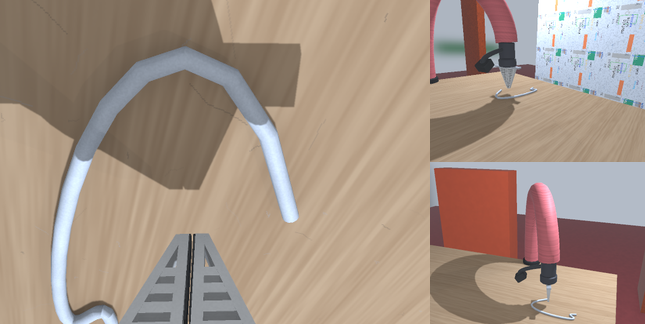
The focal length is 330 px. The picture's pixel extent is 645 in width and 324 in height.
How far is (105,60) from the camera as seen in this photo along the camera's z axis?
10.5 centimetres

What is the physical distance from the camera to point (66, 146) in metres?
0.123

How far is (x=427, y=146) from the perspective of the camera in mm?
120

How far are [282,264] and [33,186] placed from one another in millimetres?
116

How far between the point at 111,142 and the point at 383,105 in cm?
9.6

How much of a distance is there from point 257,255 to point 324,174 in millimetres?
53

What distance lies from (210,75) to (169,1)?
0.077 feet

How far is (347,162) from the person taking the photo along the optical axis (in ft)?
0.410

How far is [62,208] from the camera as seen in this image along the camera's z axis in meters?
0.132

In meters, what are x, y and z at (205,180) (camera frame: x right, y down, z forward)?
(-0.004, 0.007, 0.131)

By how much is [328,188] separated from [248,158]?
0.036 meters

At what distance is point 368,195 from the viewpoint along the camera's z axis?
0.134m

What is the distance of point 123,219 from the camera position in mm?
144

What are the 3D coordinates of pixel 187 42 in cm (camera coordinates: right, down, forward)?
(-0.8, -3.6, 10.1)

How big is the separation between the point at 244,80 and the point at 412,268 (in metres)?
0.127

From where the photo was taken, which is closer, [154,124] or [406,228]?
[154,124]

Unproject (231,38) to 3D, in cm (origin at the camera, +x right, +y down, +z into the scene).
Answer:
(0.5, -3.7, 10.0)

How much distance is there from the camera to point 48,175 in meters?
0.131

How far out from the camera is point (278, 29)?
0.099 meters
